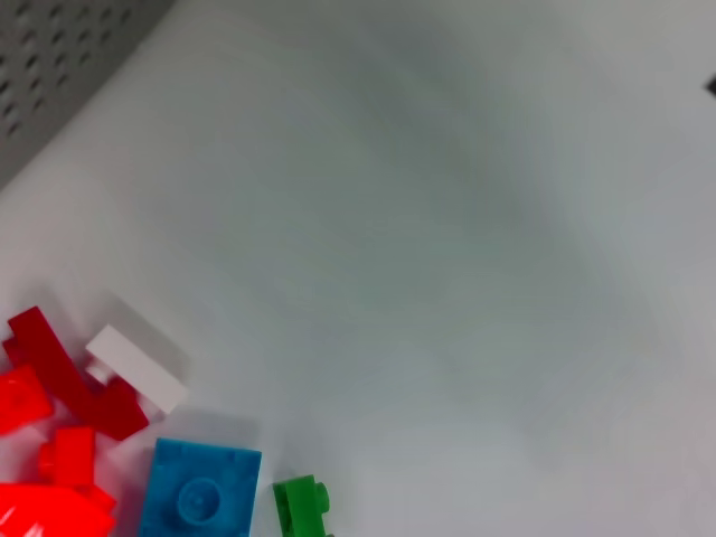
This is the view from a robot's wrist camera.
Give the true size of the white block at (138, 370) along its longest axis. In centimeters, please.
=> 3.1cm.
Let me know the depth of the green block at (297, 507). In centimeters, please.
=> 20.6cm.
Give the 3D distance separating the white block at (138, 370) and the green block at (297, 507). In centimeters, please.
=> 6.3cm.
